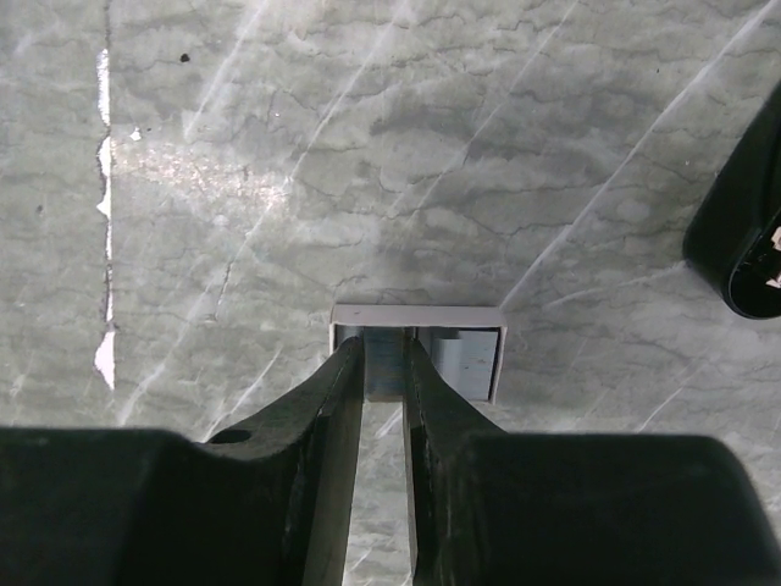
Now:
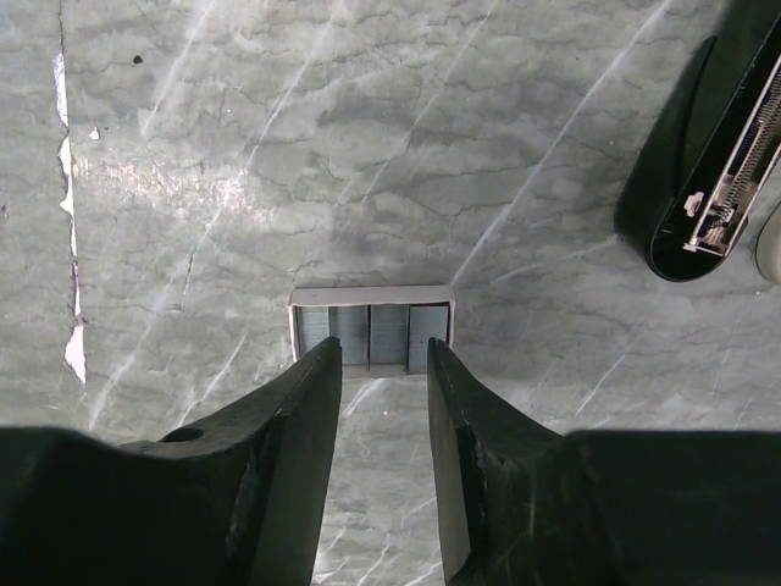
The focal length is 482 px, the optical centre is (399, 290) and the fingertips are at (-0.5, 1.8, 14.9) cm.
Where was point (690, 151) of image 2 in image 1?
[778, 177]
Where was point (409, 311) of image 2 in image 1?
[457, 335]
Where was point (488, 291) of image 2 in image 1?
[540, 315]
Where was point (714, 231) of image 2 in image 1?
out of view
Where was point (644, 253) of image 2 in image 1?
[722, 285]
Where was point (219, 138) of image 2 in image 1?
[265, 143]
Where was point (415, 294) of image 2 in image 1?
[462, 316]
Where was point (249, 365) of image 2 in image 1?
[282, 380]
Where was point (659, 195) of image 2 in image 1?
[743, 224]
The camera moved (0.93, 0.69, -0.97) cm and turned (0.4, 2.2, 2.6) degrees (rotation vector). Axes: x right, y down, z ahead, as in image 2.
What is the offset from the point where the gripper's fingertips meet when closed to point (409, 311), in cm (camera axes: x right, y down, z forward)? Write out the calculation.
In image 1: (457, 335)
Lens distortion: small
With the camera's turn undone = (457, 335) rotated by (-0.4, -2.2, -2.6) degrees = (440, 336)
Parallax in x = 440 − 409 = 31 px
Pixels from centre = 440 − 399 = 41 px
Depth = (focal length × move right − pixels from centre × move ahead) ÷ parallax = (482 × 0.93 − 41 × (-0.97)) ÷ 31 = (448.26 − (-39.77)) ÷ 31 = 488.03 ÷ 31 = 15.7 cm
Right of the camera = (x − centre x) × depth ÷ focal length = (409 − 399) × 15.7 ÷ 482 = 0.3 cm
Down from the camera = (y − centre y) × depth ÷ focal length = (311 − 290) × 15.7 ÷ 482 = 0.7 cm
Offset = (right, down, depth) − fingertips = (0.3, 0.7, 15.7) − (-0.5, 1.8, 14.9) = (0.8, -1.1, 0.8) cm
Would the fingertips close on that exact spot? maybe
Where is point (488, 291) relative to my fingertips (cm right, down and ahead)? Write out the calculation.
In image 1: (540, 315)
Lens distortion: small
With the camera's turn undone = (540, 315) rotated by (-0.4, -2.2, -2.6) degrees = (521, 312)
Parallax in x = 521 − 488 = 33 px
Pixels from centre = 521 − 399 = 122 px
Depth = (focal length × move right − pixels from centre × move ahead) ÷ parallax = (482 × 0.93 − 122 × (-0.97)) ÷ 33 = (448.26 − (-118.34)) ÷ 33 = 566.6 ÷ 33 = 17.2 cm
Right of the camera = (x − centre x) × depth ÷ focal length = (488 − 399) × 17.2 ÷ 482 = 3.2 cm
Down from the camera = (y − centre y) × depth ÷ focal length = (291 − 290) × 17.2 ÷ 482 = 0.0 cm
Offset = (right, down, depth) − fingertips = (3.2, 0.0, 17.2) − (-0.5, 1.8, 14.9) = (3.7, -1.8, 2.3) cm
Would the fingertips close on that exact spot? no
